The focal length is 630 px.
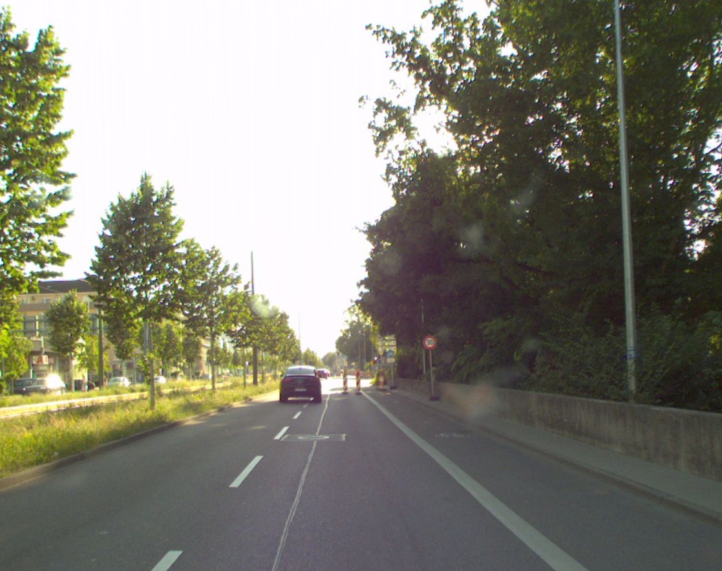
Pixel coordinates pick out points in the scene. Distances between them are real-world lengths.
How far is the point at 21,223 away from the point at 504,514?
8.54 metres

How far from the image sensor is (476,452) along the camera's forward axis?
11.5m

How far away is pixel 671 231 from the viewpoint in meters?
12.7

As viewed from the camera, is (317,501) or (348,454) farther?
(348,454)

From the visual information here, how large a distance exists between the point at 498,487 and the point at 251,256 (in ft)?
128

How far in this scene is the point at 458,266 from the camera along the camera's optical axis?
91.3 feet

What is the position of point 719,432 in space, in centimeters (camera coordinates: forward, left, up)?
(765, -427, -176)

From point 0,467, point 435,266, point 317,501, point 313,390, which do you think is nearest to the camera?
point 317,501

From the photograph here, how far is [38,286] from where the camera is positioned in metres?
10.3

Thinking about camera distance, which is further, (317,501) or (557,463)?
(557,463)

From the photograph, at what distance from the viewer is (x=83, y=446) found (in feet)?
35.5

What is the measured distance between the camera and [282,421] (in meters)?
18.5

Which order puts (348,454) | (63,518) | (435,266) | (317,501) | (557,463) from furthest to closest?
(435,266), (348,454), (557,463), (317,501), (63,518)

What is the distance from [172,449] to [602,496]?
8069 mm

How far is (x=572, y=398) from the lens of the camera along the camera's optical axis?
40.5 ft

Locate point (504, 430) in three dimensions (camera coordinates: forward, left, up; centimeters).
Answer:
(1422, -321, -330)

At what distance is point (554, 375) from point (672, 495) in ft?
26.1

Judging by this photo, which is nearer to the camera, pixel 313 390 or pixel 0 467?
pixel 0 467

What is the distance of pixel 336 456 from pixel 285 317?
49641 mm

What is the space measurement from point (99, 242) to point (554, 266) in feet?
44.2

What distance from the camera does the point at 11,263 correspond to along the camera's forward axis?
392 inches

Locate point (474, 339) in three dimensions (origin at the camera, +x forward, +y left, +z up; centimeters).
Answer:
(2572, -450, -225)

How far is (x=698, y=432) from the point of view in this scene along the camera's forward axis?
318 inches
